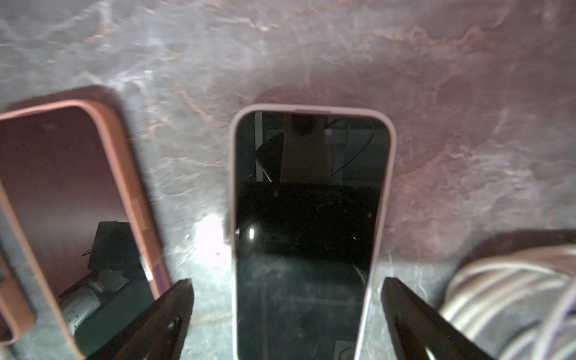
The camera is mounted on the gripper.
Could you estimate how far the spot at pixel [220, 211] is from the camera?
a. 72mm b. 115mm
b

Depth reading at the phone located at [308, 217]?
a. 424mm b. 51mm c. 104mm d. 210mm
c

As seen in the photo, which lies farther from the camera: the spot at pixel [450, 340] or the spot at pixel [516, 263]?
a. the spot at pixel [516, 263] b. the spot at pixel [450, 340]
a

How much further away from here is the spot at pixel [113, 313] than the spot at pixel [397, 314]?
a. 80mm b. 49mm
b

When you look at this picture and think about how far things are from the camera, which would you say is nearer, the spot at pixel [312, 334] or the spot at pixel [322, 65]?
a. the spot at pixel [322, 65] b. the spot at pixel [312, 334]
a

